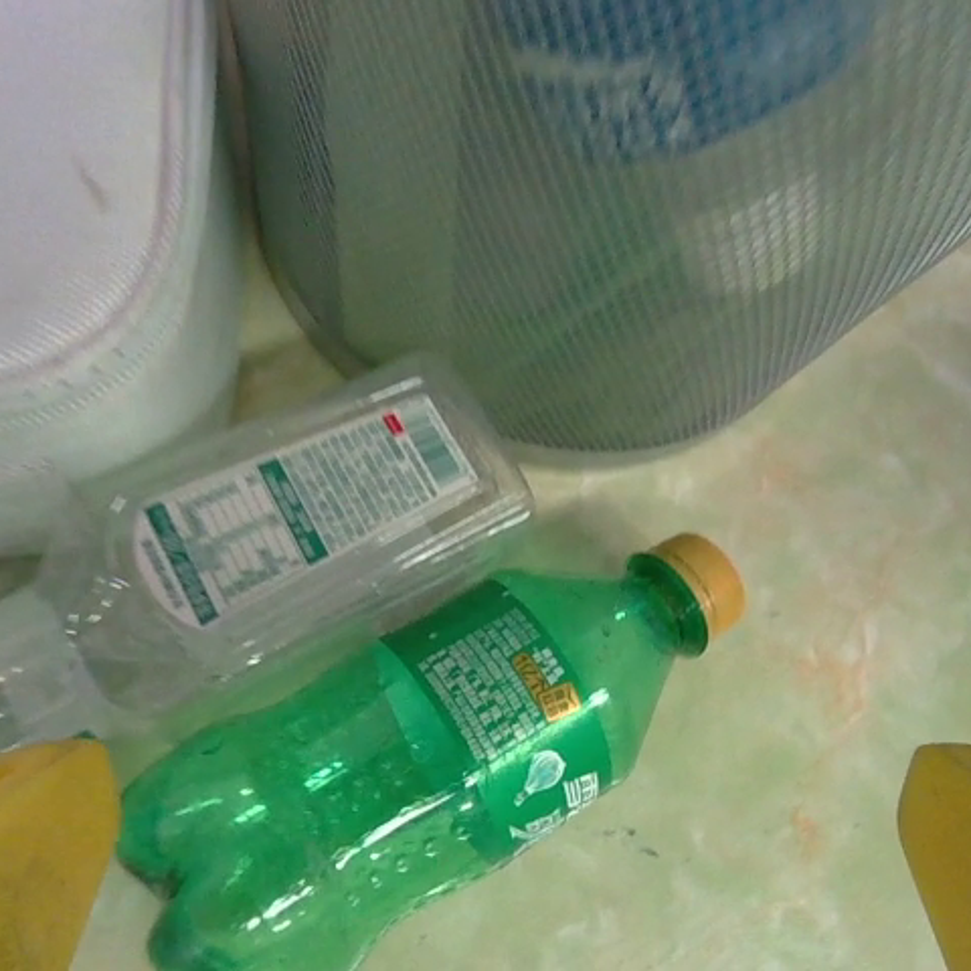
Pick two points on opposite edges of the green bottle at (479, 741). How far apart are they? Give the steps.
True size ≈ 15.2 cm
Edge pixels: (169, 907), (743, 600)
Apparent size = √((743 - 169)² + (907 - 600)²) = 651 px
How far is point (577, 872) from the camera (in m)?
0.217
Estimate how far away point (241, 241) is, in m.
0.247
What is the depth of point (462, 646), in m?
0.177
